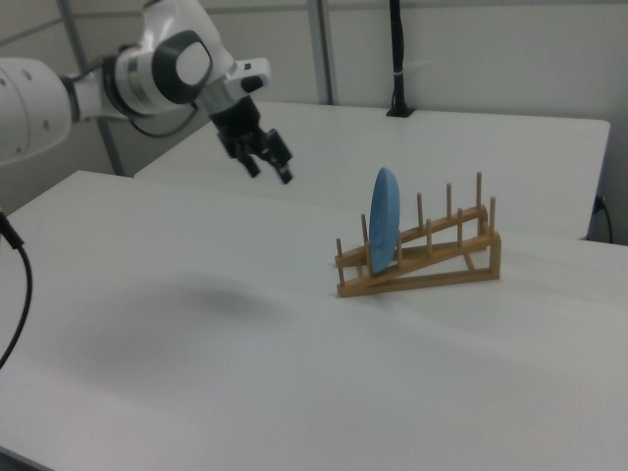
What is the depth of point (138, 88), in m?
0.817
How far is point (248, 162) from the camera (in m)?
1.073
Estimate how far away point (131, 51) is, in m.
0.828
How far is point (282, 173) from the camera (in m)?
1.010
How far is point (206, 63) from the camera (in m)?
0.848
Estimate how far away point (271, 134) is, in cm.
95.6
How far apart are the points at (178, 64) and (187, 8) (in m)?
0.099
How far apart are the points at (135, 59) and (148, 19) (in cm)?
6.7
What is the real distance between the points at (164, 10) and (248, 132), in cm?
23.0
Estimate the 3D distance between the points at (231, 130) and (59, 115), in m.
0.343
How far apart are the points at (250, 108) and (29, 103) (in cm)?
39.8
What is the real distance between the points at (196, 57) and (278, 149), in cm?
20.4
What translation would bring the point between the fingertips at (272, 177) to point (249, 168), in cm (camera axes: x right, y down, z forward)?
-4.2, -1.8, 1.6
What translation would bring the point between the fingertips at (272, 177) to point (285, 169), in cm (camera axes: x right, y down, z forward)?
2.5, -0.8, -5.5
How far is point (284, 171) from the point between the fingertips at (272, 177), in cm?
6.3
